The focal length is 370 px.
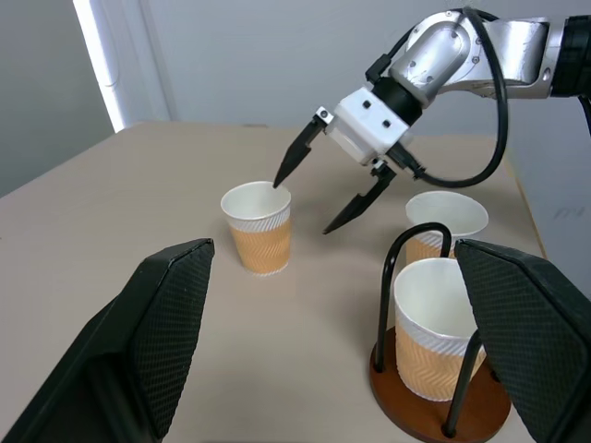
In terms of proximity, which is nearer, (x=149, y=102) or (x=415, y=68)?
(x=415, y=68)

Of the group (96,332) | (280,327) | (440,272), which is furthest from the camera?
(280,327)

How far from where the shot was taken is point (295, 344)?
0.33 meters

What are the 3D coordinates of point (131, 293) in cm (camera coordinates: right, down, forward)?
(-3.1, 1.4, 6.9)

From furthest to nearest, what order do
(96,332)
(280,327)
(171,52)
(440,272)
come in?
(171,52) > (280,327) > (440,272) > (96,332)

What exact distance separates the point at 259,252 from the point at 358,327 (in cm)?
12.3

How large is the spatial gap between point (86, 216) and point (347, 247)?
0.38 metres

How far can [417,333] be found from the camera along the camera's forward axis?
8.73 inches

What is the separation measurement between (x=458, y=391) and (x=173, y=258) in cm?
21.5

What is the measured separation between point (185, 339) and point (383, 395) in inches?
9.44

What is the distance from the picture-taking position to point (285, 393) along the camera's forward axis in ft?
0.95

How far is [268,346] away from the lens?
32.7cm

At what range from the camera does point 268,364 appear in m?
0.31

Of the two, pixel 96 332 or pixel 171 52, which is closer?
pixel 96 332

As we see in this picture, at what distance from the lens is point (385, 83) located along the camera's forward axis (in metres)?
0.29

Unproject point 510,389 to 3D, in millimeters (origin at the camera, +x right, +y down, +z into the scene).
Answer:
(46, 36, 77)

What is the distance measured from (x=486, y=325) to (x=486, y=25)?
0.28 m

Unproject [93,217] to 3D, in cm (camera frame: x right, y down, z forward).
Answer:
(-29.1, -0.8, 52.2)

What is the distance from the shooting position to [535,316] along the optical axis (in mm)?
70

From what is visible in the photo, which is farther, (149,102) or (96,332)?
(149,102)

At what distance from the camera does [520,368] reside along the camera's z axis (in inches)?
2.91

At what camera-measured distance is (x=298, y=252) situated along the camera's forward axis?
0.43 meters
